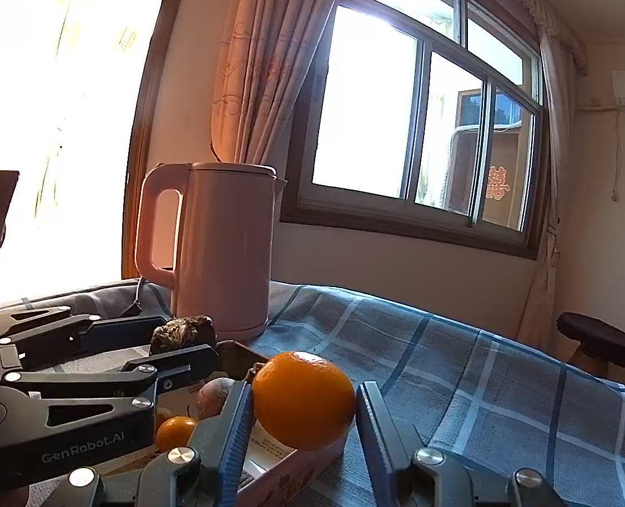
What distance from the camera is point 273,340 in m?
0.443

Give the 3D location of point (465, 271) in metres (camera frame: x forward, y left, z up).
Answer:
(1.723, -0.831, -0.076)

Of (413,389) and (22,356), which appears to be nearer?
(22,356)

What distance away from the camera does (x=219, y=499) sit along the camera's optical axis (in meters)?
0.061

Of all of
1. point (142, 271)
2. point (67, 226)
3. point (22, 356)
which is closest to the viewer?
point (22, 356)

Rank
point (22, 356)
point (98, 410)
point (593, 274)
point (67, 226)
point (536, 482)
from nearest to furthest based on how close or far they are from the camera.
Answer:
point (536, 482) < point (98, 410) < point (22, 356) < point (67, 226) < point (593, 274)

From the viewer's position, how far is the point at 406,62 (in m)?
1.420

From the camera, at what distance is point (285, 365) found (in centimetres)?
11.6

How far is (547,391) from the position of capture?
12.32 inches

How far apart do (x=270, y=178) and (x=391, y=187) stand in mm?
1198

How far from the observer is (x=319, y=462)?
210 mm

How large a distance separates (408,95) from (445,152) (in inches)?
14.65

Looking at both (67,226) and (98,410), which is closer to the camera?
(98,410)

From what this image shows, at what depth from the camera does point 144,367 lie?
131mm

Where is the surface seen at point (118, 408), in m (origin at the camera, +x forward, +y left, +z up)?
(0.096, 0.069, -0.052)

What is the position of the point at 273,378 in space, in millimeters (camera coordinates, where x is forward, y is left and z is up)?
(113, 14, -43)

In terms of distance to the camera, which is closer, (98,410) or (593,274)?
(98,410)

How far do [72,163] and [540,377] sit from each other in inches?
51.87

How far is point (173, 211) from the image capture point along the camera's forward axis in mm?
1018

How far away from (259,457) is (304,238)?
3.553ft

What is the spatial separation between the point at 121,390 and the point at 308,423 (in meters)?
0.077

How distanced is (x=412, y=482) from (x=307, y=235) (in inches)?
48.46

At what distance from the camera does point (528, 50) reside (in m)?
1.751
